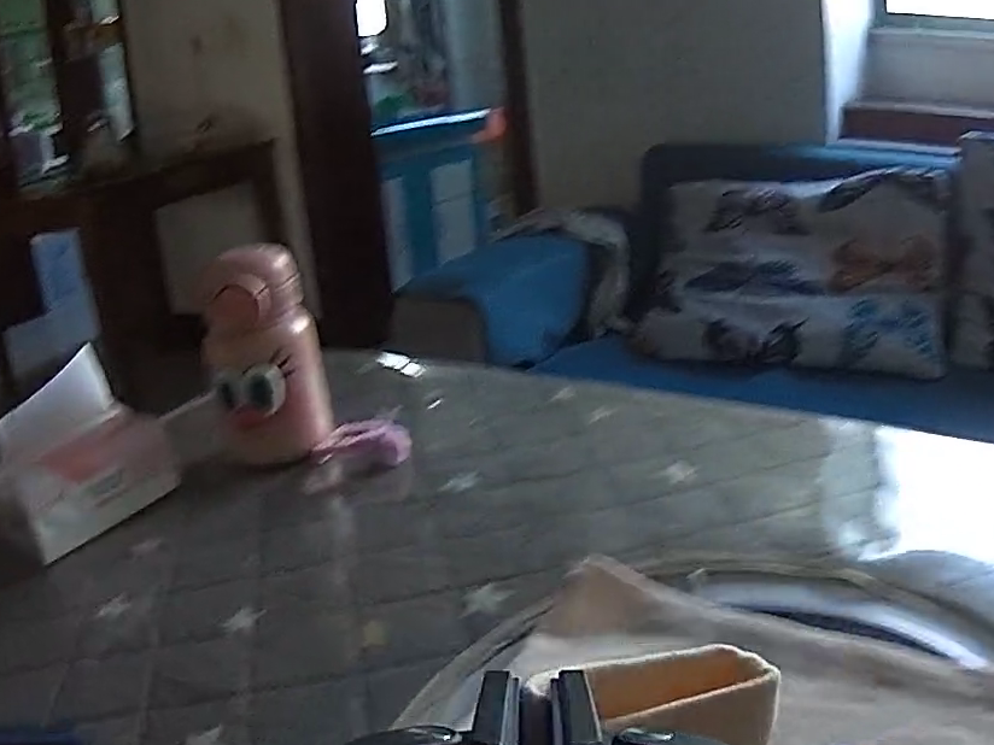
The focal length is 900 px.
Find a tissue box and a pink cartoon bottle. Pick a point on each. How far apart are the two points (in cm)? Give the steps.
Tissue box: pixel (83, 461), depth ≈ 55.1 cm
Pink cartoon bottle: pixel (258, 352), depth ≈ 60.4 cm
Gap in the image plane ≈ 13.4 cm
Depth gap = 60.4 - 55.1 = 5.3 cm
Straight-line distance = √(gap in the image plane² + depth gap²) = √(13.4² + 5.3²) = 14.4 cm
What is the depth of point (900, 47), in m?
2.20
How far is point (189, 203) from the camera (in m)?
2.95
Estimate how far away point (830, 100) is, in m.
1.87
